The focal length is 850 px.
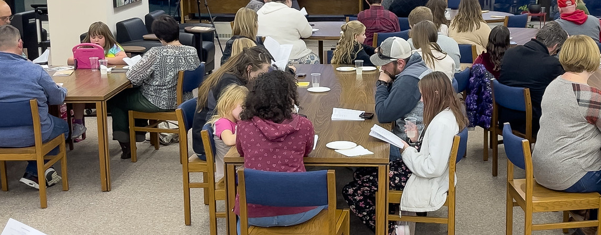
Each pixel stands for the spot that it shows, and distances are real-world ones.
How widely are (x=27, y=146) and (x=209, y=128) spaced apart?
1.59m

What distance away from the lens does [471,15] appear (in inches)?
307

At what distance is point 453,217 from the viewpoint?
445 cm

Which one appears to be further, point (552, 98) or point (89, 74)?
point (89, 74)

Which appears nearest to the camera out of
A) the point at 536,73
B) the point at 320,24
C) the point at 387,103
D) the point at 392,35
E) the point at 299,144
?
the point at 299,144

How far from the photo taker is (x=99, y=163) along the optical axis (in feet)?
20.2

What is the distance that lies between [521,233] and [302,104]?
1.58 meters

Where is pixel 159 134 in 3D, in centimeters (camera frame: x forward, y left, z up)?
(729, 119, -14)

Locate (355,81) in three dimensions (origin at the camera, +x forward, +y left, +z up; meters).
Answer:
(6.22, -0.40, 0.26)

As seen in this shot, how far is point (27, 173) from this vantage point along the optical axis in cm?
595

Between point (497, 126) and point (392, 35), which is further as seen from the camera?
point (392, 35)

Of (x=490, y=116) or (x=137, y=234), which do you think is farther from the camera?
(x=490, y=116)

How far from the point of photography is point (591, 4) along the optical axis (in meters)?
13.3

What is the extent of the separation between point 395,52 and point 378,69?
157 centimetres

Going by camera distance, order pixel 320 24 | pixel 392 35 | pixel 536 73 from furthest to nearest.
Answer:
pixel 320 24 → pixel 392 35 → pixel 536 73

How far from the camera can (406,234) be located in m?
4.53

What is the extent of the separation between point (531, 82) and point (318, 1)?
801 cm

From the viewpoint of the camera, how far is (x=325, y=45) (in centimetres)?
1334

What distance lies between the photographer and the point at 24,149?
556cm

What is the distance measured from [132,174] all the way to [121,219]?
1.01m

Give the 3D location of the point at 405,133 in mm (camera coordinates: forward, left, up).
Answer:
(4705, -589, -90)

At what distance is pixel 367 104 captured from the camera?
17.6ft

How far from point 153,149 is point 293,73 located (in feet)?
4.77
